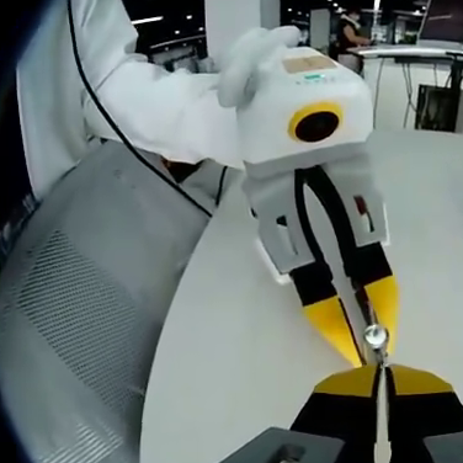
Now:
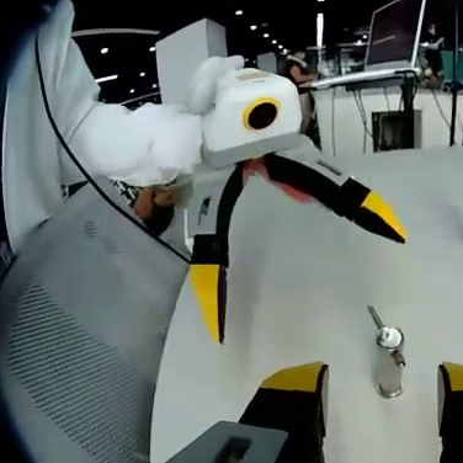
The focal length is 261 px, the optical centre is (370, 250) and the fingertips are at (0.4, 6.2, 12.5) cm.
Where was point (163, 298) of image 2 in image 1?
[181, 242]
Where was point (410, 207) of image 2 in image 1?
[436, 193]
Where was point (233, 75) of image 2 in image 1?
[280, 58]
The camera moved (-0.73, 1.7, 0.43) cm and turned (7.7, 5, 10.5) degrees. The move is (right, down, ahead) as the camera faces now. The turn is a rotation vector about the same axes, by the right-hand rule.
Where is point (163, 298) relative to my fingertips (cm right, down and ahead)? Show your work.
In image 1: (181, 242)
Lens distortion: too large to triangulate
Depth by eye ≈ 21.5 cm
Right of the camera ≈ -22.6 cm
Down from the camera ≈ 5.3 cm
Offset = (right, down, depth) - fingertips = (-22.6, 5.3, 21.5) - (0.4, 6.2, 12.5) = (-23.0, -0.9, 9.0) cm
Would the fingertips close on that exact spot? no
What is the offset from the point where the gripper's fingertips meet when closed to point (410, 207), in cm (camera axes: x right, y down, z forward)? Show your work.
In image 1: (436, 193)
Lens distortion: too large to triangulate
Depth by eye ≈ 33.4 cm
Right of the camera ≈ 5.3 cm
Down from the camera ≈ -5.6 cm
Offset = (right, down, depth) - fingertips = (5.3, -5.6, 33.4) - (0.4, 6.2, 12.5) = (4.9, -11.8, 20.9) cm
Would the fingertips close on that exact spot? no
